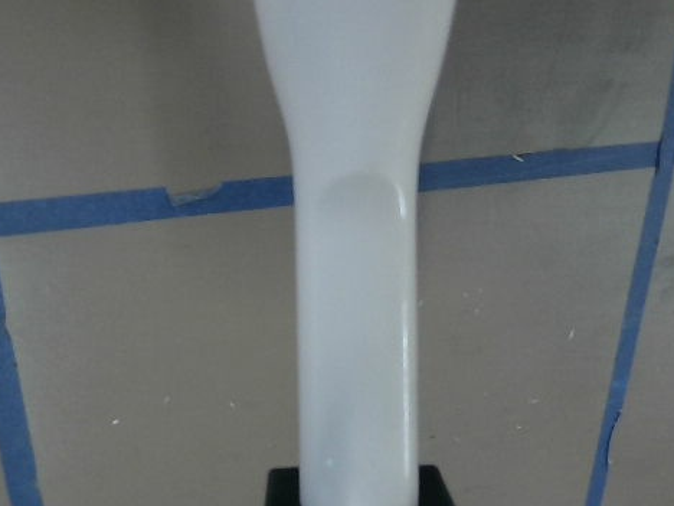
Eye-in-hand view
Where along the depth axis is the spot at [317, 134], counting from the camera, in cm? Roughly is fine. Answer in a sentence.
The spot at [317, 134] sits about 13 cm away.
How much distance separates the camera from the spot at [205, 297], in cm? Roughly is fine. Tell me briefly.
Roughly 21 cm from the viewpoint.
So which is further, the spot at [110, 395] or the spot at [304, 444]? Answer in a sentence.
That's the spot at [110, 395].
Camera-to-spot at [238, 19] range, in cm? Roughly is fine. Answer in a sentence.
It's roughly 19 cm from the lens.
What depth would a depth sensor at the camera report for the spot at [137, 92], in cm? Roughly is fine. Tell me briefly.
Somewhere near 18 cm.
Does the spot at [380, 441] lie beyond 30 cm of the camera?
No.
What distance separates the spot at [205, 297] from the spot at [110, 395], in cm? Roughly is fine. Tell me briefly.
About 4 cm apart.
Find the distance between the spot at [137, 92] and the spot at [304, 444]. [cm] Roughly is fine. Tell me briefly.
Somewhere around 11 cm.
